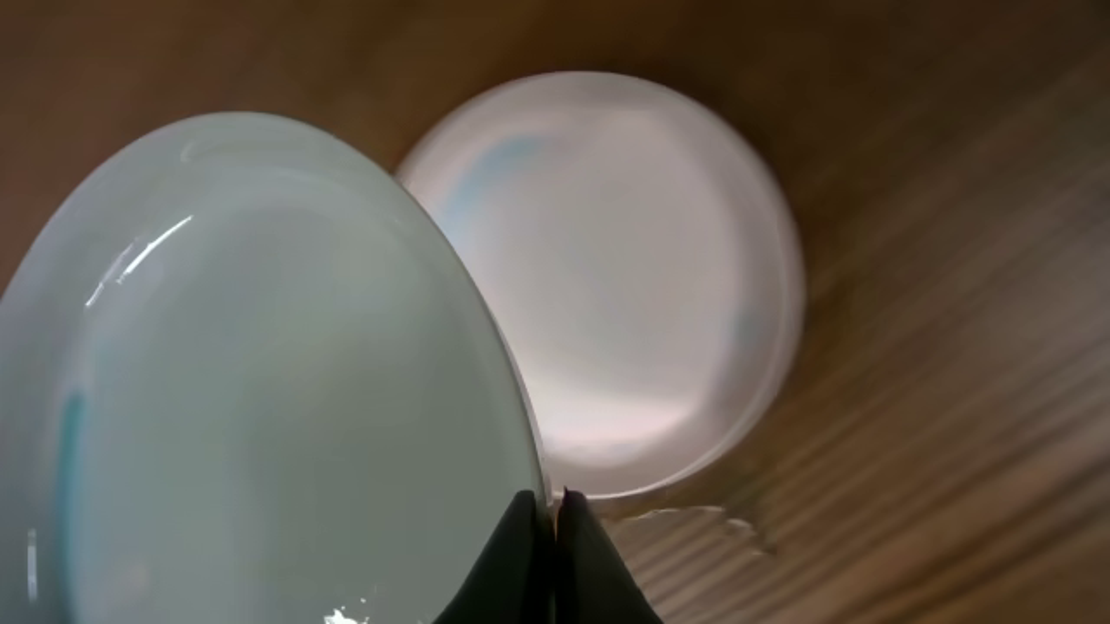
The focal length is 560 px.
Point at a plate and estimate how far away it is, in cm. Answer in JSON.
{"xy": [602, 201], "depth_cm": 24.7}
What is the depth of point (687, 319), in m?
0.247
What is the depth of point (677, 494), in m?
0.260
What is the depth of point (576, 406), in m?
0.264
